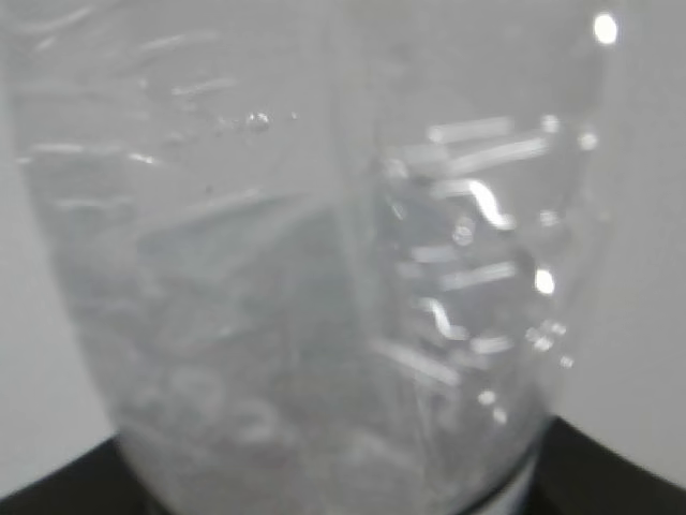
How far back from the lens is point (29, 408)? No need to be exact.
206 mm.
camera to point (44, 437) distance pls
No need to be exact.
205 mm.
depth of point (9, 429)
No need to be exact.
205 mm.
